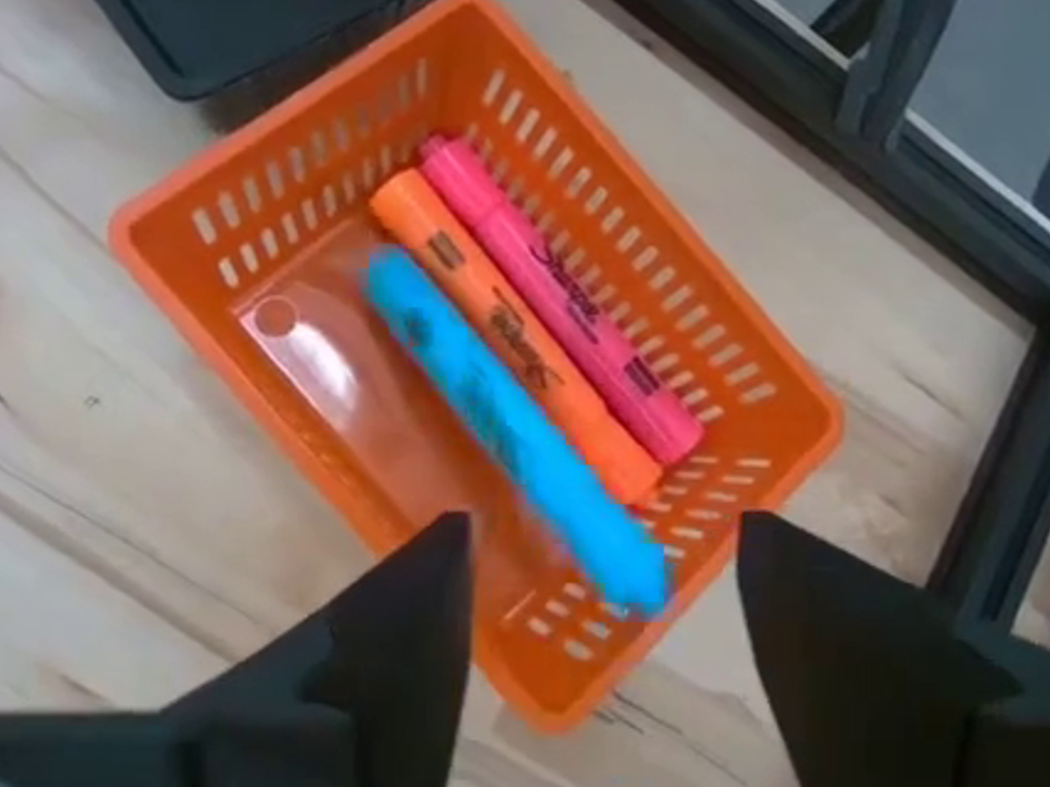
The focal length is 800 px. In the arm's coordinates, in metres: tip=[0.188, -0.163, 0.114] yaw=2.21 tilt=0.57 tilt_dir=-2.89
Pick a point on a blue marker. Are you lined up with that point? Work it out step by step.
Blue marker: at (515, 434)
Where the gripper would land: (459, 532)
Gap right in the picture ~ 0.007 m
Gap up in the picture ~ 0.025 m
Picture right, in the arm's axes = (cos(yaw), sin(yaw)) = (cos(2.21), sin(2.21)) = (-0.597, 0.803)
Picture up, in the arm's axes = (-sin(yaw), cos(yaw)) = (-0.803, -0.597)
Move = gap right * picture right + gap up * picture up = 0.007 * (-0.597, 0.803) + 0.025 * (-0.803, -0.597) = (-0.024, -0.009) m
New position = tip + move = (0.188, -0.163) + (-0.024, -0.009) = (0.164, -0.172) m
Distance to move = sqrt((-0.024)**2 + (-0.009)**2) = 0.026 m
Lined up (within 0.02 m)? 0.026 >= 0.02, so no
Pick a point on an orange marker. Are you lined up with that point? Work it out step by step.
Orange marker: at (488, 323)
Where the gripper would land: (459, 532)
Gap right in the picture ~ 0.006 m
Gap up in the picture ~ 0.060 m
Picture right, in the arm's axes = (cos(yaw), sin(yaw)) = (cos(2.21), sin(2.21)) = (-0.597, 0.803)
Picture up, in the arm's axes = (-sin(yaw), cos(yaw)) = (-0.803, -0.597)
Move = gap right * picture right + gap up * picture up = 0.006 * (-0.597, 0.803) + 0.060 * (-0.803, -0.597) = (-0.052, -0.031) m
New position = tip + move = (0.188, -0.163) + (-0.052, -0.031) = (0.136, -0.194) m
Distance to move = sqrt((-0.052)**2 + (-0.031)**2) = 0.061 m
Lined up (within 0.02 m)? 0.061 >= 0.02, so no
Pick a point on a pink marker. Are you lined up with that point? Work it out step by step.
Pink marker: at (564, 311)
Where the gripper would land: (459, 532)
Gap right in the picture ~ 0.028 m
Gap up in the picture ~ 0.065 m
Picture right, in the arm's axes = (cos(yaw), sin(yaw)) = (cos(2.21), sin(2.21)) = (-0.597, 0.803)
Picture up, in the arm's axes = (-sin(yaw), cos(yaw)) = (-0.803, -0.597)
Move = gap right * picture right + gap up * picture up = 0.028 * (-0.597, 0.803) + 0.065 * (-0.803, -0.597) = (-0.069, -0.016) m
New position = tip + move = (0.188, -0.163) + (-0.069, -0.016) = (0.119, -0.179) m
Distance to move = sqrt((-0.069)**2 + (-0.016)**2) = 0.071 m
Lined up (within 0.02 m)? 0.071 >= 0.02, so no
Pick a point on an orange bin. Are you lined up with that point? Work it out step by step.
Orange bin: at (232, 200)
Where the gripper would land: (459, 532)
Gap right in the picture ~ -0.063 m
Gap up in the picture ~ 0.079 m
Picture right, in the arm's axes = (cos(yaw), sin(yaw)) = (cos(2.21), sin(2.21)) = (-0.597, 0.803)
Picture up, in the arm's axes = (-sin(yaw), cos(yaw)) = (-0.803, -0.597)
Move = gap right * picture right + gap up * picture up = -0.063 * (-0.597, 0.803) + 0.079 * (-0.803, -0.597) = (-0.026, -0.098) m
New position = tip + move = (0.188, -0.163) + (-0.026, -0.098) = (0.162, -0.261) m
Distance to move = sqrt((-0.026)**2 + (-0.098)**2) = 0.101 m
Lined up (within 0.02 m)? 0.101 >= 0.02, so no
